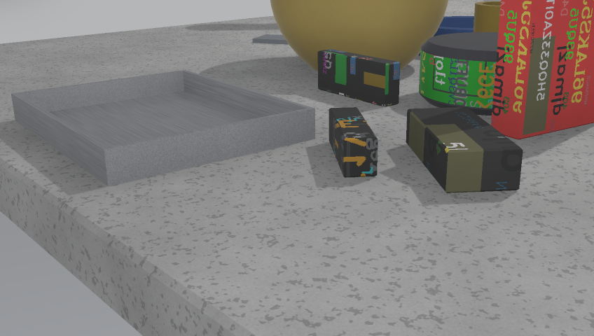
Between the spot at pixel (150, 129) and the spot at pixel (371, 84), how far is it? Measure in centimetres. 13 cm
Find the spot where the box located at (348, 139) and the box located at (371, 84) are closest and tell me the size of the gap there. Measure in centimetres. 7 cm
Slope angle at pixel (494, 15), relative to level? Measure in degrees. 90°
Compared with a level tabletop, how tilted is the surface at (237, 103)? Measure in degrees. 90°
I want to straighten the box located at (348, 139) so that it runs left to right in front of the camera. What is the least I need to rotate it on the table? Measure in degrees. 86°
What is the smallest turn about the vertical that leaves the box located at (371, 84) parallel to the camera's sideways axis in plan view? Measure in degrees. 54°
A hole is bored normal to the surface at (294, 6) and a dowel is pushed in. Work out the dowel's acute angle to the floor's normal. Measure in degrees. 83°
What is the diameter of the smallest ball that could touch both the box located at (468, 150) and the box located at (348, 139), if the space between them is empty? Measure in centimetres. 2 cm
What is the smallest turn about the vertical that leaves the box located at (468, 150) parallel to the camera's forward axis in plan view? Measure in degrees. 4°
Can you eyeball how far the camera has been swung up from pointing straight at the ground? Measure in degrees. 71°
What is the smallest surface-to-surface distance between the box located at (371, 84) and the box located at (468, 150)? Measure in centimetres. 7 cm
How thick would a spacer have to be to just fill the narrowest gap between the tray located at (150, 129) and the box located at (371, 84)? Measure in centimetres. 7 cm
